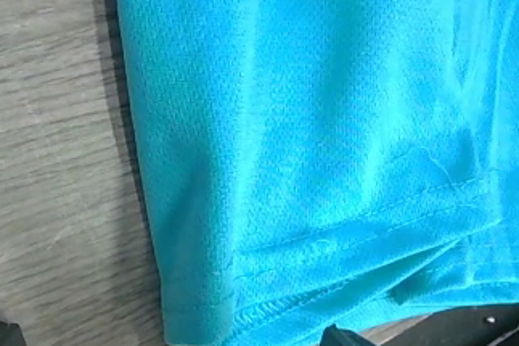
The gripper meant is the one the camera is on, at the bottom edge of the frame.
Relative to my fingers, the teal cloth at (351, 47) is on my right.
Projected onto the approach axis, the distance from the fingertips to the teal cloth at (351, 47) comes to 82 millimetres.
